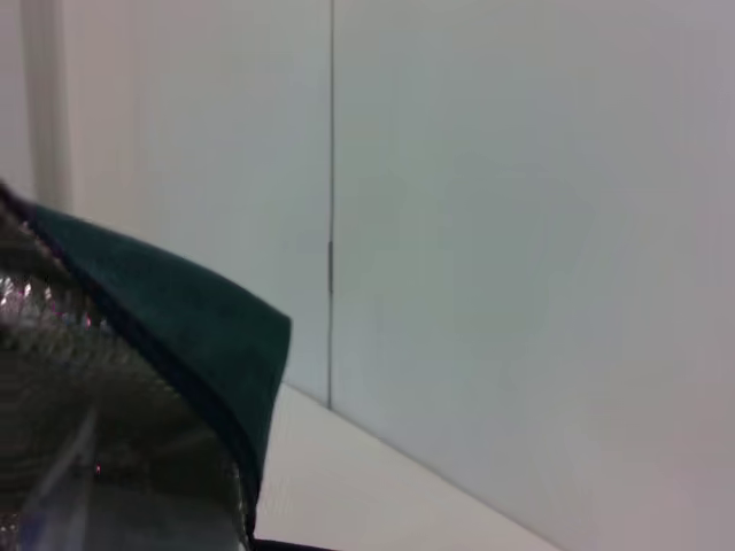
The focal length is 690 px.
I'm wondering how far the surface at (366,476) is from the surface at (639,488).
Roughly 207mm
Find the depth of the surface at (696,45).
Roughly 294mm
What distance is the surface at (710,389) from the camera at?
Roughly 321mm
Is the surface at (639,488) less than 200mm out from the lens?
No
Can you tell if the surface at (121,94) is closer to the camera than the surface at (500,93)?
No
